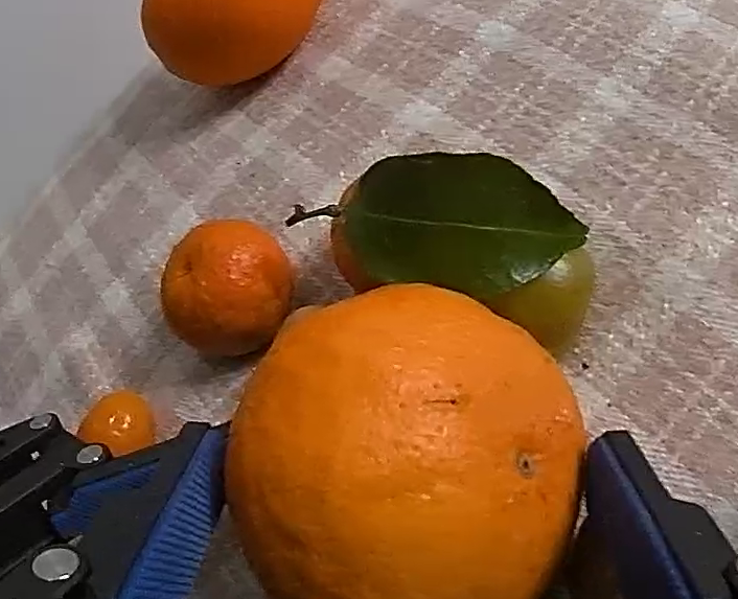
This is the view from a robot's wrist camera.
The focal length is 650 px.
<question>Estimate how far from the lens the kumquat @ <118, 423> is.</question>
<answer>18.1 cm.</answer>
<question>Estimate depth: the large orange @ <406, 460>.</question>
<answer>9.4 cm.</answer>
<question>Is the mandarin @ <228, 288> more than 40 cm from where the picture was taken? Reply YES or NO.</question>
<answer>NO.</answer>
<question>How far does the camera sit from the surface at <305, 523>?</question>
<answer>9.6 cm.</answer>
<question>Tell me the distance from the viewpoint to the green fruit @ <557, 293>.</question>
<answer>13.6 cm.</answer>
